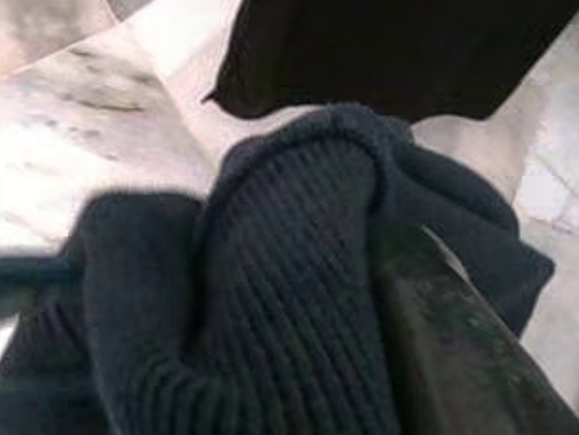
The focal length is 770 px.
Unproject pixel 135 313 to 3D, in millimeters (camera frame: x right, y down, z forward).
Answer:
(-14, 8, 67)

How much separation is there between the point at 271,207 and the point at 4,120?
3.206ft

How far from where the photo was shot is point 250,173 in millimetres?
75

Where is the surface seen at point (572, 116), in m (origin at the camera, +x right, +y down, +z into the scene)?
(0.427, -0.154, 1.206)

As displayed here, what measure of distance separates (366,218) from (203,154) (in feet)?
3.14

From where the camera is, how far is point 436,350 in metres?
0.06

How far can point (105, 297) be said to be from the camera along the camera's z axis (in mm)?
70

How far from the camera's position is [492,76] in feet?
2.81

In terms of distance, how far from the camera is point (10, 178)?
93.0cm

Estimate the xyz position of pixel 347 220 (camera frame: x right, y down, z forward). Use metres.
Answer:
(0.005, 0.000, 0.072)

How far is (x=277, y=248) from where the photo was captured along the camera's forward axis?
0.07 meters

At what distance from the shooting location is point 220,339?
0.204ft

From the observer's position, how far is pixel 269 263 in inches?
2.59

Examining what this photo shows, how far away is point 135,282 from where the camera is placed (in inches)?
2.77

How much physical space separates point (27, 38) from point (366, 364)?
1.07m

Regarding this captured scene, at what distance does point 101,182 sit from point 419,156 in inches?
35.26

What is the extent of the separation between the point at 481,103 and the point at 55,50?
1.865 feet
